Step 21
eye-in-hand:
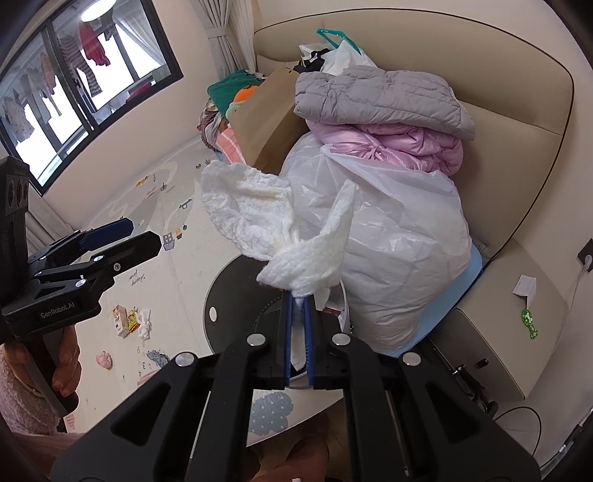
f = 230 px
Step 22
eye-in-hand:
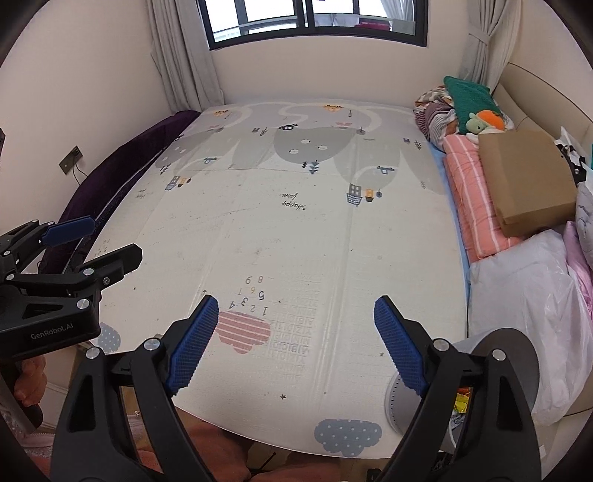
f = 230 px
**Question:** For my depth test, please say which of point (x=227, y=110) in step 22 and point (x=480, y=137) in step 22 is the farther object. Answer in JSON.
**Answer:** {"estimate": "point (x=227, y=110) in step 22"}

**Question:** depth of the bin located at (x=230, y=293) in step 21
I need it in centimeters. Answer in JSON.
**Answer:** {"estimate_cm": 38.9}

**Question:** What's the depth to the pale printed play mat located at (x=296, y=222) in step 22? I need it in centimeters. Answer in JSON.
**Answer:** {"estimate_cm": 74.1}

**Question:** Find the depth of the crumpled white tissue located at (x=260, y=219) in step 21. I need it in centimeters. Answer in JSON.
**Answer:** {"estimate_cm": 13.5}

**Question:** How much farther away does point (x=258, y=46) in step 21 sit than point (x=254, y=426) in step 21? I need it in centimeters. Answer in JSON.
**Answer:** {"estimate_cm": 70.7}

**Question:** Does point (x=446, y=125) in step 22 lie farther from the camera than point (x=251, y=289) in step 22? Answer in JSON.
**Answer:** {"estimate": true}

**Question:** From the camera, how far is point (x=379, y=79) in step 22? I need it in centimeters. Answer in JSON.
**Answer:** {"estimate_cm": 116.9}

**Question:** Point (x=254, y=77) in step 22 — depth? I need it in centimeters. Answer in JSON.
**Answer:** {"estimate_cm": 135.2}

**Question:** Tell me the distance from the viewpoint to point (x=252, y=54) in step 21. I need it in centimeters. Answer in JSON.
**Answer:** {"estimate_cm": 121.0}

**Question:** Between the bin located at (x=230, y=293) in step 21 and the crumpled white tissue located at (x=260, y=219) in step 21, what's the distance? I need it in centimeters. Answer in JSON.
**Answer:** {"estimate_cm": 29.3}

